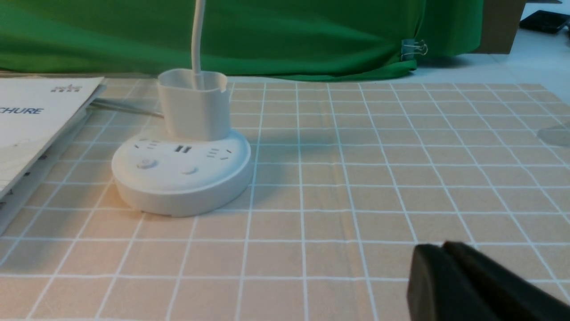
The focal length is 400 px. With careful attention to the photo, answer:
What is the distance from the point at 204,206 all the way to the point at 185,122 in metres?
0.095

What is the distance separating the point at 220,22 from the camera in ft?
1.952

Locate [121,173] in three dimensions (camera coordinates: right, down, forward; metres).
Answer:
(-0.149, 0.008, 0.370)

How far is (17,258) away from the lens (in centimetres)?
32.0

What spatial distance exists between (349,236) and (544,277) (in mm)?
152

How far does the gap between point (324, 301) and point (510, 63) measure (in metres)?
0.603

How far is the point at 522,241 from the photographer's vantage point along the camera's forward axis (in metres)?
0.347

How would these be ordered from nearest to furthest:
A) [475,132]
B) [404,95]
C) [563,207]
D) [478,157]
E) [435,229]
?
1. [435,229]
2. [563,207]
3. [478,157]
4. [475,132]
5. [404,95]

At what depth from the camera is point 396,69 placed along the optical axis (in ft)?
2.034

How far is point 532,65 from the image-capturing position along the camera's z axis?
692 mm

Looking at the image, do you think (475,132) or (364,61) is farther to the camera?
(364,61)

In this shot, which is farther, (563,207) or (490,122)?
(490,122)

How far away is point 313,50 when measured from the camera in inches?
24.27

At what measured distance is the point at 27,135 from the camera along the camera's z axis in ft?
1.313

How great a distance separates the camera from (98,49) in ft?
1.984

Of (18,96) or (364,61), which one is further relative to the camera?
(364,61)

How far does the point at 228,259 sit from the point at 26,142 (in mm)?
235

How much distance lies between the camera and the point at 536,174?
42.7 centimetres

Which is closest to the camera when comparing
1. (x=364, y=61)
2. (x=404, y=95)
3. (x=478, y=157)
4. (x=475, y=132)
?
(x=478, y=157)

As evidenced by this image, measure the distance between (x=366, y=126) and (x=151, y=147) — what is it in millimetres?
260

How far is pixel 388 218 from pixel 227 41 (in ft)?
1.255

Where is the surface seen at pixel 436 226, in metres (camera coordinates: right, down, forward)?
(0.135, 0.055, 0.361)

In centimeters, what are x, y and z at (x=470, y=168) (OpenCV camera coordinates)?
(19.9, 0.4, 43.5)
